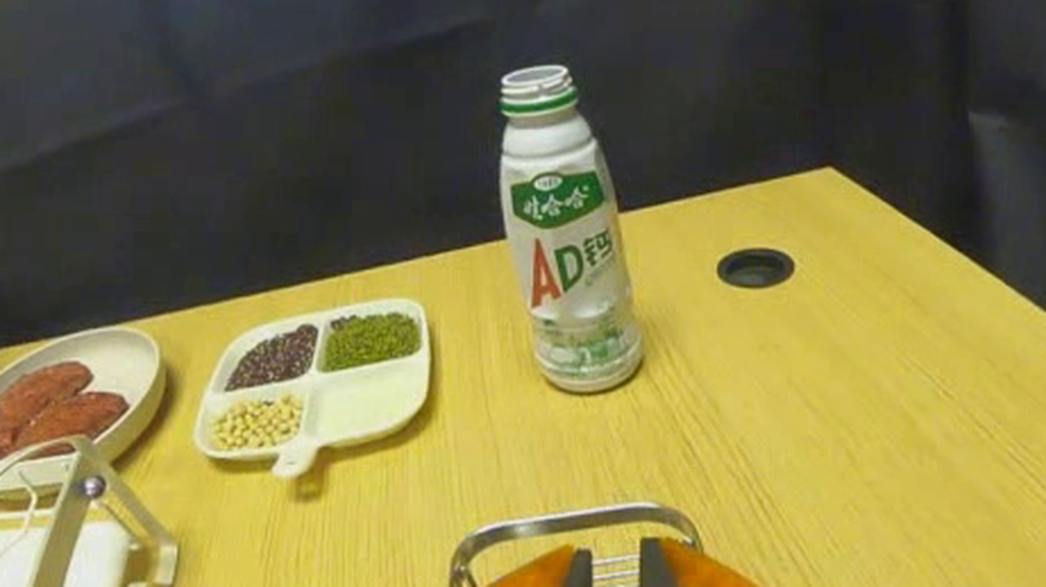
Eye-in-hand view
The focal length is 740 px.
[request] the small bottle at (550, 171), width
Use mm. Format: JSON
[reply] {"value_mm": 52}
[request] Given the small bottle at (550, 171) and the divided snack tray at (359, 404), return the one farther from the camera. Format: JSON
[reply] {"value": "divided snack tray"}
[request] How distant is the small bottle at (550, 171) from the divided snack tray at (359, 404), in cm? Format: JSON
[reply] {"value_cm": 19.2}
